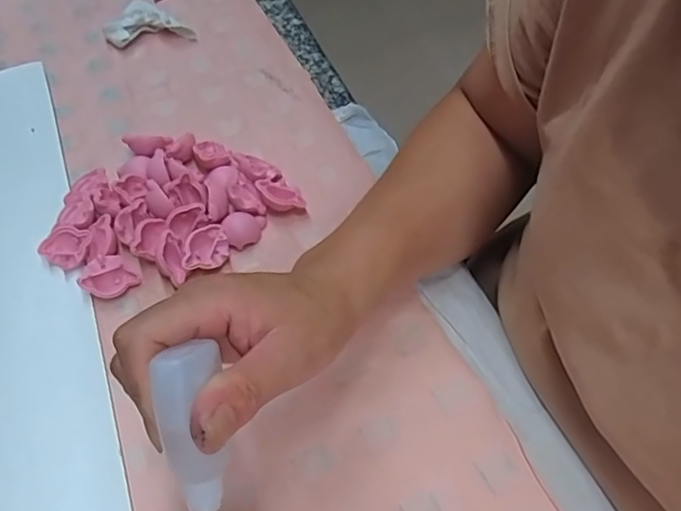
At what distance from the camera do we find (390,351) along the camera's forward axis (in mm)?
338

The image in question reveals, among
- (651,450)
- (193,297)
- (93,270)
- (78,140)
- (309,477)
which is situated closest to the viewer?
(193,297)

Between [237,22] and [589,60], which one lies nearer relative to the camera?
[589,60]

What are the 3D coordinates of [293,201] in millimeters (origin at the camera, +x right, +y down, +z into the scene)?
(-35, -39, 391)

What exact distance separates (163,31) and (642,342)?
0.46 meters

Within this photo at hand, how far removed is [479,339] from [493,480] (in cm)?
8.3

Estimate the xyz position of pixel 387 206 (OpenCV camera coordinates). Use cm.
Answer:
(2.7, -3.0, 33.3)

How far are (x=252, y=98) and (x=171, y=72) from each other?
3.50 inches

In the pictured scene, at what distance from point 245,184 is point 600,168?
0.775 feet

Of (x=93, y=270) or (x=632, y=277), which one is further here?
(x=93, y=270)

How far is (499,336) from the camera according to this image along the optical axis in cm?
34.8

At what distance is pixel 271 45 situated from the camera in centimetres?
50.0

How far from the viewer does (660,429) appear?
23.7 centimetres

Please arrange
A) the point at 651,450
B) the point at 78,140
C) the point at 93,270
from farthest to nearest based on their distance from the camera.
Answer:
the point at 78,140 > the point at 93,270 > the point at 651,450

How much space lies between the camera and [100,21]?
1.759ft

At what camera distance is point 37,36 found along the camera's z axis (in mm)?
523

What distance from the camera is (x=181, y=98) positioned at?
459 millimetres

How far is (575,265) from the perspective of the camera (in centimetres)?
26.0

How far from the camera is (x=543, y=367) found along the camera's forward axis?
1.063 ft

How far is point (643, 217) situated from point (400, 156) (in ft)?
0.56

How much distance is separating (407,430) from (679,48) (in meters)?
0.22

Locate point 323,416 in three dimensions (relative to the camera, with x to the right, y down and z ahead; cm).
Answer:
(-1.1, 9.3, 31.2)

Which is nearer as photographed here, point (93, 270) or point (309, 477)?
point (309, 477)
